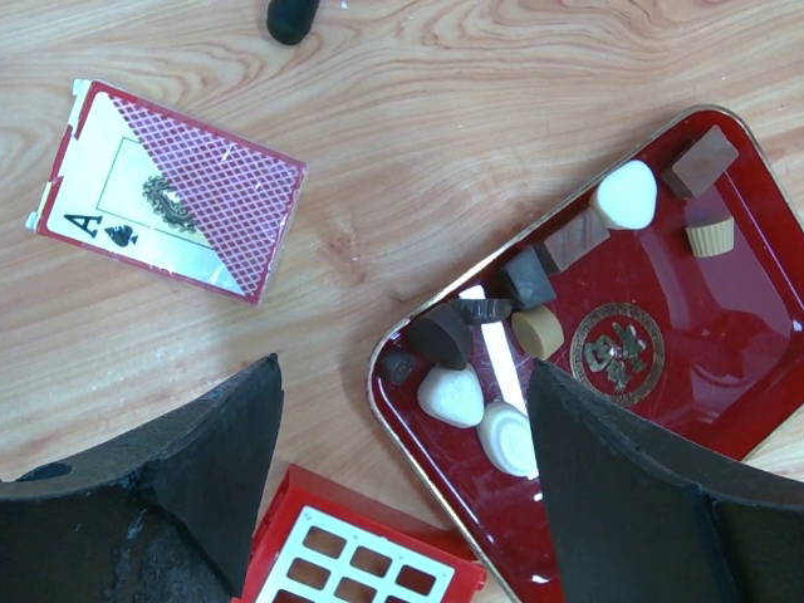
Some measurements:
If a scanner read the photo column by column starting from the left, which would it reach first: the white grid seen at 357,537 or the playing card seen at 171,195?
the playing card
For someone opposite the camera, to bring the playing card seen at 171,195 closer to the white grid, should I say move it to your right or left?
left
